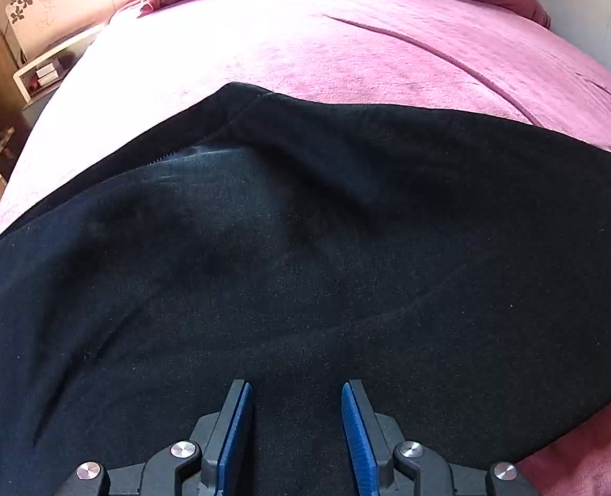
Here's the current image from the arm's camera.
shallower of the spot at column 517, row 173 and the spot at column 227, row 389 - The spot at column 227, row 389.
the spot at column 277, row 430 camera range - 10.5 cm.
the spot at column 433, row 394 camera distance - 11.0 cm.
range to the spot at column 446, row 373 - 11.4 cm.
the spot at column 59, row 413 depth from viewpoint - 10.5 cm.
